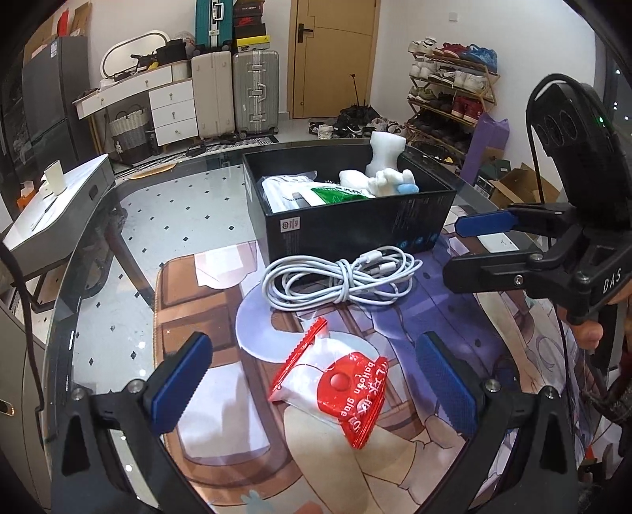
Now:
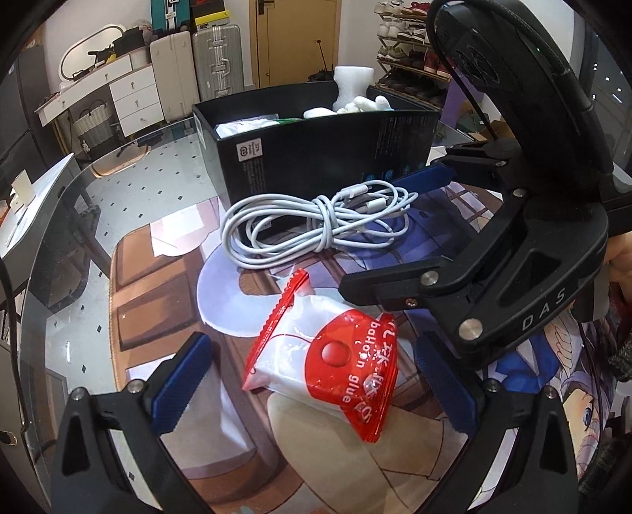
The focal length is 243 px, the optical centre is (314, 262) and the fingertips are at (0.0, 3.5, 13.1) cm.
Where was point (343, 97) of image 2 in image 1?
[376, 161]
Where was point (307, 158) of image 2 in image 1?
[337, 228]
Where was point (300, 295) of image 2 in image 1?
[320, 337]
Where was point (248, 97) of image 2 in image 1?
[291, 152]
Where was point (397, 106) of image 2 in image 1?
[421, 178]
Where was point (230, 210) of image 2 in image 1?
[270, 266]
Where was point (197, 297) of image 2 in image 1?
[235, 326]
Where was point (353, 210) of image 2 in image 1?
[368, 272]
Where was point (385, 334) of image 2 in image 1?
[377, 372]
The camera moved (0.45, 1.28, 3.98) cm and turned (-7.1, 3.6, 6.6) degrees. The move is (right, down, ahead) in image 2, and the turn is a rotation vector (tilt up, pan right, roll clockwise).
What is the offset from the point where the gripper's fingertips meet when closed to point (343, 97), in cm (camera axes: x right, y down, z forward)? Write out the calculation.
In image 1: (376, 161)
Lens distortion: too large to triangulate
Depth ≈ 19.9 cm
Right of the camera ≈ 2.8 cm
Down from the camera ≈ -16.4 cm
Offset = (right, down, depth) - fingertips = (2.8, -16.4, 19.9) - (0.0, 3.5, 13.1) = (2.8, -19.9, 6.8) cm
Is that point where the fingertips would close? no
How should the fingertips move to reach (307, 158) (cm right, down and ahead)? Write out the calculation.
In image 1: (337, 228)
Lens distortion: too large to triangulate
Depth ≈ 12.4 cm
Right of the camera ≈ -0.4 cm
Down from the camera ≈ -5.7 cm
Offset = (right, down, depth) - fingertips = (-0.4, -5.7, 12.4) - (0.0, 3.5, 13.1) = (-0.4, -9.2, -0.7) cm
Is that point where the fingertips would close? no
